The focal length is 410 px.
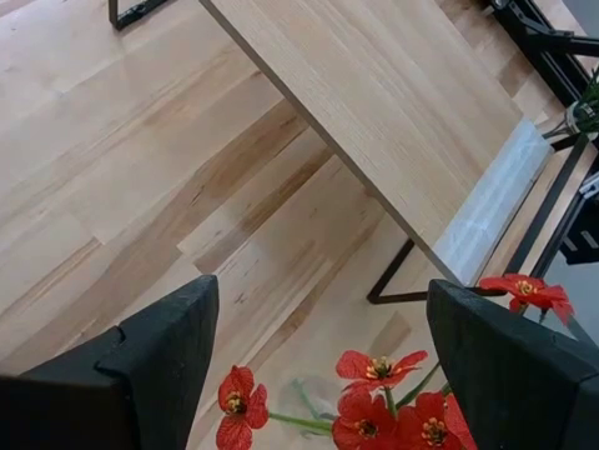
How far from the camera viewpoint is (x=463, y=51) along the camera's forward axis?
38.7 centimetres

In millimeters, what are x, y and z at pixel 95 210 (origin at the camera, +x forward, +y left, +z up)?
(366, 187, 13)

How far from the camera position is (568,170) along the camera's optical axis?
0.360 meters

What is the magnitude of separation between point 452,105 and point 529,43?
415mm

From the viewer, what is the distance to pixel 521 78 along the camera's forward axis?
652mm

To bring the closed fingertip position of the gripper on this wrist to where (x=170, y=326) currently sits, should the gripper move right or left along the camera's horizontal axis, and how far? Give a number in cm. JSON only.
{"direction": "left", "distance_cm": 3.2}

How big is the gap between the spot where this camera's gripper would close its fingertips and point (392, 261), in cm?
38.6

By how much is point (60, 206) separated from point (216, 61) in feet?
0.729

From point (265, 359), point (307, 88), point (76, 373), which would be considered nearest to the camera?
point (76, 373)

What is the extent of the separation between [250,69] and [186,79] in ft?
0.246

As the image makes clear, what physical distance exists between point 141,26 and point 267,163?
0.192 meters

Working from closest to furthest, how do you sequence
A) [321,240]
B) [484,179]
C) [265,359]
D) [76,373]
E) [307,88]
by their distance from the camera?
[76,373] → [307,88] → [484,179] → [265,359] → [321,240]

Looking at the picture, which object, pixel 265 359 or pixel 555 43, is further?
pixel 555 43

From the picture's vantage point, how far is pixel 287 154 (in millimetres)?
456

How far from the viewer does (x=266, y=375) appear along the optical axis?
0.396 metres

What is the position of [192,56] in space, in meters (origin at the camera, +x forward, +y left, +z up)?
(0.434, 0.115, 0.181)

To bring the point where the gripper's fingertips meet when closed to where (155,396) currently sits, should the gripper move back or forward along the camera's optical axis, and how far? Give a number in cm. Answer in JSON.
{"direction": "back", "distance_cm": 4.4}

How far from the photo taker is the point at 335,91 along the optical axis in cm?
31.6

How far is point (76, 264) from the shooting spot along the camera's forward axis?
1.149 feet

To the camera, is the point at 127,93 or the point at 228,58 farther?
the point at 228,58

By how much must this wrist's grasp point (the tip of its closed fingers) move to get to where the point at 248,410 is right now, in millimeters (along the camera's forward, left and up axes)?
(52, 28, -55)

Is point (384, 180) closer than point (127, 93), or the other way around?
point (384, 180)

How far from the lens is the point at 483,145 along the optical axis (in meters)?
0.372

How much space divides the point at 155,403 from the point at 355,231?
0.414 m

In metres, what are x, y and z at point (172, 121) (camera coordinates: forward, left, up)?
(0.411, 0.130, 0.105)

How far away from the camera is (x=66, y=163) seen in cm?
36.4

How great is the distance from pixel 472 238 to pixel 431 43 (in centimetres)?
18.1
